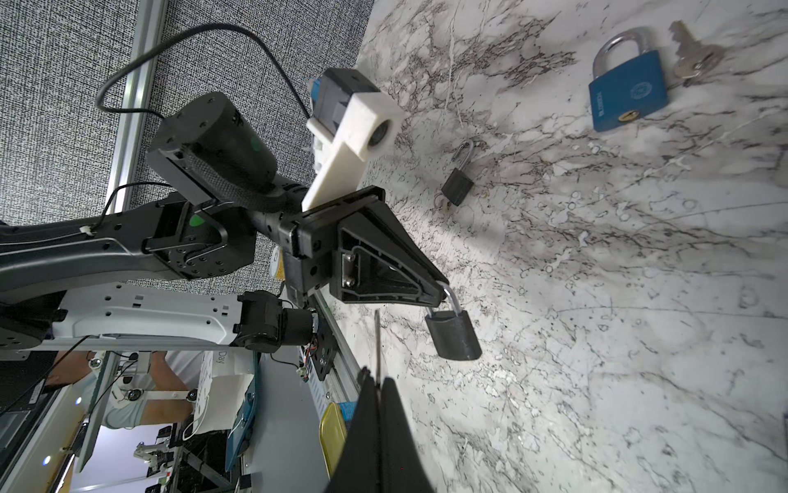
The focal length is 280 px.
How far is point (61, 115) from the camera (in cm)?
52.0
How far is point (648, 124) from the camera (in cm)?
17.7
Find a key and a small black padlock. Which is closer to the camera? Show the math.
Key: pixel (699, 57), depth: about 16.3 cm
Small black padlock: pixel (455, 189), depth: about 29.1 cm
Compare the depths: 16.3 < 29.1
Closer: key
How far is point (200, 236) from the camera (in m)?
0.245
